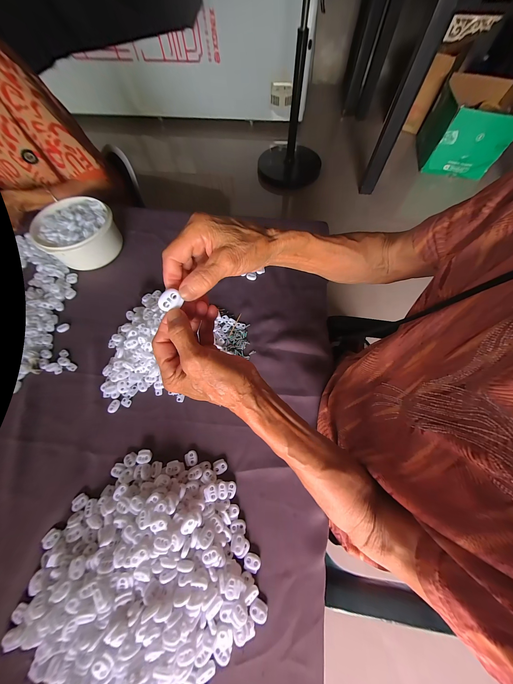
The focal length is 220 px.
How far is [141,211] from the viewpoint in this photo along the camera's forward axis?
1.908 ft

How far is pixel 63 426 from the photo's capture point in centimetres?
36.3

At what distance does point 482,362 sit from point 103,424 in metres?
0.495

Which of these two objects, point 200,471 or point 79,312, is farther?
point 79,312

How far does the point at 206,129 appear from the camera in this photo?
5.257 ft

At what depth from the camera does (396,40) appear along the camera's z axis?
4.684 feet

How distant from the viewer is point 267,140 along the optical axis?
165.4 centimetres

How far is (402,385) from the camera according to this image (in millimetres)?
263

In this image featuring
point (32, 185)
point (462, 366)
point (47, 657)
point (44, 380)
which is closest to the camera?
point (462, 366)

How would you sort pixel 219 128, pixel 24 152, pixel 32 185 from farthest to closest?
pixel 219 128, pixel 32 185, pixel 24 152

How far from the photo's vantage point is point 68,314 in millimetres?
452

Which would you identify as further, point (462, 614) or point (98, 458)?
point (98, 458)

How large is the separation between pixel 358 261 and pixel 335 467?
260 mm

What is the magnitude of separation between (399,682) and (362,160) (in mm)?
2404

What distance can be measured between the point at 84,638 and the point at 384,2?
2755 millimetres

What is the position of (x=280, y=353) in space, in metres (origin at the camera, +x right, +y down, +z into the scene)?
(0.047, 0.023, 0.421)

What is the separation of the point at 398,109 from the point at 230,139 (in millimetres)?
1177

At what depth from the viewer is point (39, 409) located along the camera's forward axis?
0.374 m

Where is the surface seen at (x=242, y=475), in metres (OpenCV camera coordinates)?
(-0.021, 0.209, 0.339)

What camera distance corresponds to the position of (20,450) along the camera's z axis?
348mm

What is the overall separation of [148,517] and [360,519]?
25.9cm

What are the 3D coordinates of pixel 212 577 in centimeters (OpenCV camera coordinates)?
(-5.4, 29.3, 27.1)

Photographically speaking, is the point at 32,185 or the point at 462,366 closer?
the point at 462,366
